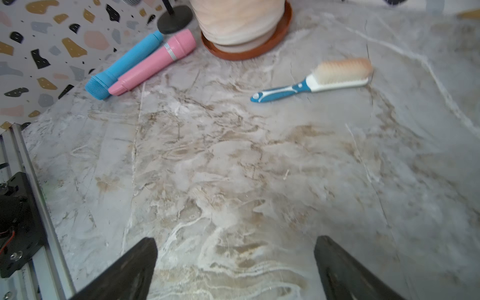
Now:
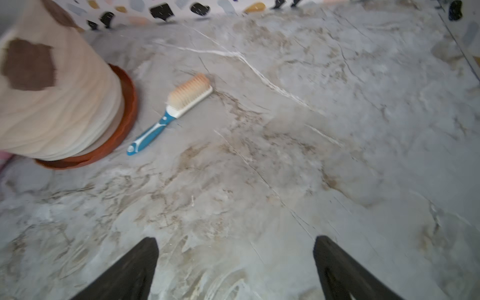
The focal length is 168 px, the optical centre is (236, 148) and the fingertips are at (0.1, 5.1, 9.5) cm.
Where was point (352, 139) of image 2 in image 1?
out of view
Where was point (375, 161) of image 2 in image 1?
out of view
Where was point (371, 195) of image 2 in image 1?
out of view
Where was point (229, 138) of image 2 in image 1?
[360, 141]
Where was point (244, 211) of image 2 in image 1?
[337, 225]
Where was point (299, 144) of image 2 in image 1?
[469, 208]
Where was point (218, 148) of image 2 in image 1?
[340, 144]
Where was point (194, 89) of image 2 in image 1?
[350, 71]
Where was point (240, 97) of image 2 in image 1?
[399, 106]
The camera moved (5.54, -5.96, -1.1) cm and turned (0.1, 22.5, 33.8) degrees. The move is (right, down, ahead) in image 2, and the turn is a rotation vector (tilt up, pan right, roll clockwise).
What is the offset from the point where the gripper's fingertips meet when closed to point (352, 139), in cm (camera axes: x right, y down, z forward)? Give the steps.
Match in image 1: out of view, so can't triangulate
Estimated depth ≈ 27.3 cm
Right of the camera = (x − centre x) × depth / focal length = (352 − 236) × 27.3 / 168 = 18.9 cm
Down from the camera = (y − centre y) × depth / focal length = (139 − 148) × 27.3 / 168 = -1.5 cm
From the fingertips = (right, down, depth) − fingertips = (18.9, -1.5, 27.3) − (0.1, 5.1, 9.5) = (18.8, -6.6, 17.8) cm
Between the fingers? no
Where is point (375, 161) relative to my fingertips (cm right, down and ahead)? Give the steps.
Match in image 1: out of view, so can't triangulate
Estimated depth ≈ 25.8 cm
Right of the camera ≈ 21.4 cm
Down from the camera ≈ 1.8 cm
From the fingertips = (right, down, depth) − fingertips = (21.4, 1.8, 25.8) − (0.1, 5.1, 9.5) = (21.3, -3.3, 16.3) cm
Between the fingers? no
